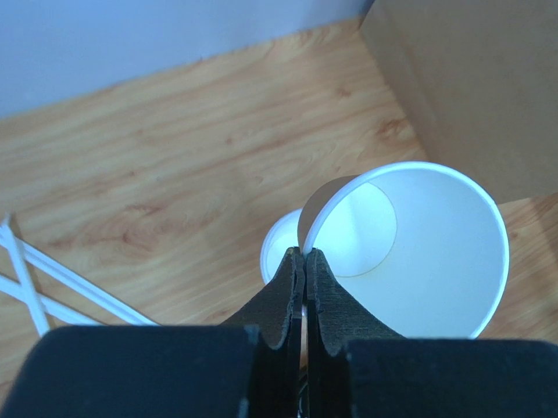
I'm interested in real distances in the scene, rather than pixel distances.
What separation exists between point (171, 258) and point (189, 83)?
18.8 cm

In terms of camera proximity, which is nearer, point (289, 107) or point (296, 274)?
point (296, 274)

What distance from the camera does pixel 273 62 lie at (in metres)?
0.44

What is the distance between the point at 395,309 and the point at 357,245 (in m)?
0.04

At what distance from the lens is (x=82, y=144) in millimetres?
388

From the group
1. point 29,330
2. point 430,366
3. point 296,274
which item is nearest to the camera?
point 430,366

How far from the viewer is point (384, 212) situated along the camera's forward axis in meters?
0.21

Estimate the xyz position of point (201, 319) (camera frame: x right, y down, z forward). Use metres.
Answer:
(-0.076, 0.110, 0.380)

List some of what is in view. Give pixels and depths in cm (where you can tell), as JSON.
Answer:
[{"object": "brown paper cup", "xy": [419, 252], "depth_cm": 19.1}, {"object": "matching open cup", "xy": [276, 252]}, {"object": "tall brown paper bag", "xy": [524, 87], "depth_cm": 28.4}]

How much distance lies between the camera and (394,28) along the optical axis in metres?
0.40

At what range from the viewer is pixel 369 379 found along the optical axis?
0.099 ft

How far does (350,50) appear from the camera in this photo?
0.46 meters

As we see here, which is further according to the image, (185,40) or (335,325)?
(185,40)

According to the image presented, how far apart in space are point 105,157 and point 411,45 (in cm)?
33.4

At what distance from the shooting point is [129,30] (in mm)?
335

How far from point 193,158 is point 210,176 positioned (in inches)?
1.02

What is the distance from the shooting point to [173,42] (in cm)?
37.6

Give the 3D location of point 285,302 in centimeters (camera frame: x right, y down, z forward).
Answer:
(0.2, 2.3, 9.2)
